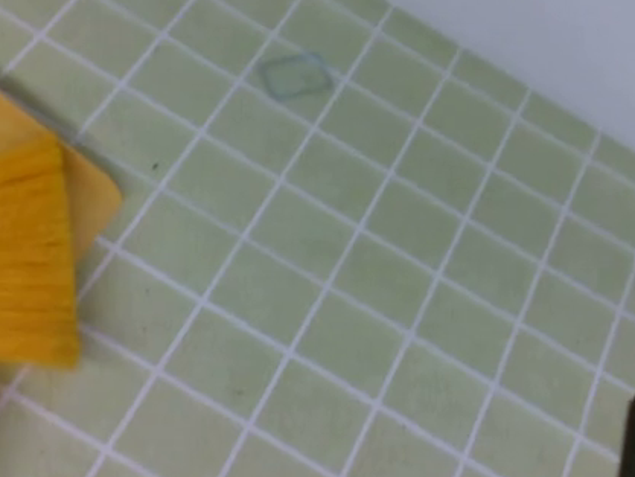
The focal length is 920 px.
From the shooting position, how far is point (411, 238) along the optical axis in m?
0.500

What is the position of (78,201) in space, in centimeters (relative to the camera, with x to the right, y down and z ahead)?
(-11.7, -1.8, 45.4)

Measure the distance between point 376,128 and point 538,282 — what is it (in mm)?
125

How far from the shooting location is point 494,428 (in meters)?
0.463

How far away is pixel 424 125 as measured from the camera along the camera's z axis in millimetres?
538

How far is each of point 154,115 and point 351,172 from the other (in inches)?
4.34

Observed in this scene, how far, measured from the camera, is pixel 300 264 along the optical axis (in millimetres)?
474

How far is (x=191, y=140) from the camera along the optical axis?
0.486 m

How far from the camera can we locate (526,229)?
52.5 cm

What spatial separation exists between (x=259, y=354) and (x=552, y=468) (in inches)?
6.15

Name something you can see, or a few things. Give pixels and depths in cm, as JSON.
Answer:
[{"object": "brush bristles", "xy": [14, 272], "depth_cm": 42.8}]

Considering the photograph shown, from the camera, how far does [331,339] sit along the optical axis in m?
0.461

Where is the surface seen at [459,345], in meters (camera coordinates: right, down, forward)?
(0.073, 0.055, 0.479)

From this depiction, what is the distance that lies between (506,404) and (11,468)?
0.237 m

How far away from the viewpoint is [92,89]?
18.94 inches
